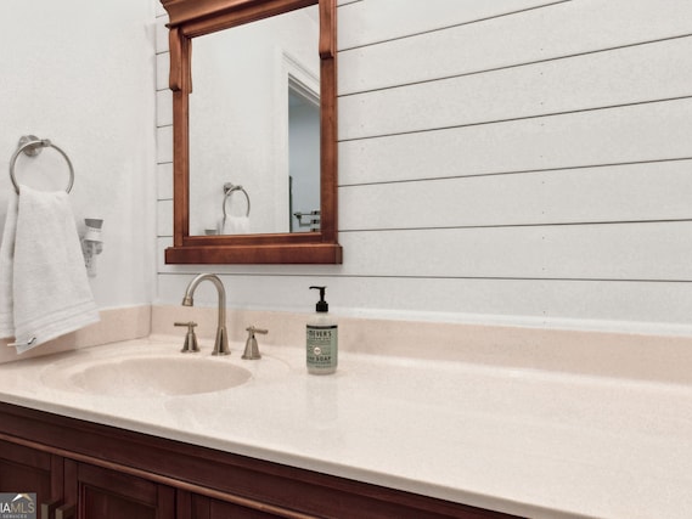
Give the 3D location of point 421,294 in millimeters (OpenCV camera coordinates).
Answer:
(180, 84, 1169)

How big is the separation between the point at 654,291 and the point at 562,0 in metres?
0.63

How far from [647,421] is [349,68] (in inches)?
39.0

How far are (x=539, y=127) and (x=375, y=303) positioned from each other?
0.55 meters

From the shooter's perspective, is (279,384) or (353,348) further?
(353,348)

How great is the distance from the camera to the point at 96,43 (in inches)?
53.8

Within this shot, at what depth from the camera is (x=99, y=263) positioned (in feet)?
4.57

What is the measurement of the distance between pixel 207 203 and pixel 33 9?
2.05 ft

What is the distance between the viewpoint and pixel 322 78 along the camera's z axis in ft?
4.10

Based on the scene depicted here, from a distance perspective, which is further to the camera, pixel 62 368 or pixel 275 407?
pixel 62 368

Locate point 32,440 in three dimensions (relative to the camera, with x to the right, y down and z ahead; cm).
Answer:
(-59, 34, 93)

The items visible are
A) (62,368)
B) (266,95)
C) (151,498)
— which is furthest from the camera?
(266,95)

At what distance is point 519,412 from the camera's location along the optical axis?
0.80 m

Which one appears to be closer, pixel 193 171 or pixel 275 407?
pixel 275 407

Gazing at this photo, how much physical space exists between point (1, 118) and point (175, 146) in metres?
0.44

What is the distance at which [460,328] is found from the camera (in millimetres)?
1103

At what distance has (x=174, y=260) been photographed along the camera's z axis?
4.81 feet

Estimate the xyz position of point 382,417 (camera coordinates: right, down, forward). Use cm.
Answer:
(6, 25, 77)

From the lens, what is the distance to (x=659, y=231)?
37.7 inches

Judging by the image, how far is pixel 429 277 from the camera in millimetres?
1159

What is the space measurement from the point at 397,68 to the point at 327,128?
0.22 metres

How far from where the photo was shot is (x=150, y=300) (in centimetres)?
153

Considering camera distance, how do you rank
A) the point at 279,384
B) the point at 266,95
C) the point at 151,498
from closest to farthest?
the point at 151,498 → the point at 279,384 → the point at 266,95
